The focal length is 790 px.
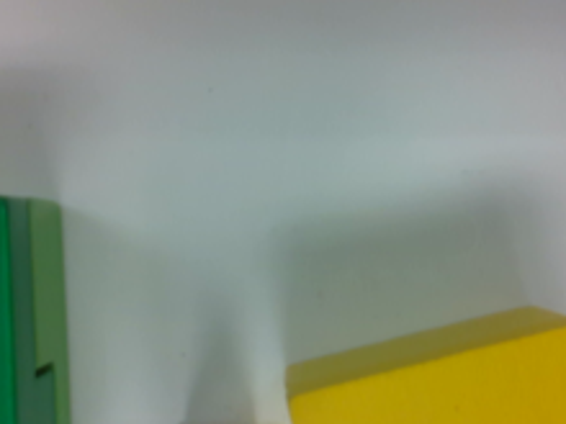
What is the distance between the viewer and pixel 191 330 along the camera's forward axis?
0.153 m

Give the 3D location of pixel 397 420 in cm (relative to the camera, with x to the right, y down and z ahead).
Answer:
(1.8, 3.3, 12.4)

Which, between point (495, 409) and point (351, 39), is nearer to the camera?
point (495, 409)

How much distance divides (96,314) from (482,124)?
83 mm

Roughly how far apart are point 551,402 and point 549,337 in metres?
0.010

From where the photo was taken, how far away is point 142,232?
153mm

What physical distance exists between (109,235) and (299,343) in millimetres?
42

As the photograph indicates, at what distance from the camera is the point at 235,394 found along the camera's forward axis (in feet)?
0.501

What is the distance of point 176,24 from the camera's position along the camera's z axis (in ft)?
0.503

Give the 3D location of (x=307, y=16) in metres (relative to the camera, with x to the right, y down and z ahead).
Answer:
(0.005, -0.037, 0.153)

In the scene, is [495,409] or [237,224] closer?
[495,409]

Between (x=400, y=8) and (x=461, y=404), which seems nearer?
(x=461, y=404)

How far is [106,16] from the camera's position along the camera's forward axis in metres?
0.153

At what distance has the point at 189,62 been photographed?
0.503 feet

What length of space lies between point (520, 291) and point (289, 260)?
0.149ft

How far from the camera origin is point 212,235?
153 mm

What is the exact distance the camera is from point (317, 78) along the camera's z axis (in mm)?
153

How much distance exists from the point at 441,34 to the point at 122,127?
0.209 ft

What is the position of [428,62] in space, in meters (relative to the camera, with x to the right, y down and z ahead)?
(0.028, -0.029, 0.153)

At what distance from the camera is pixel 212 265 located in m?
0.153

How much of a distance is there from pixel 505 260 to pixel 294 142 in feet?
0.154
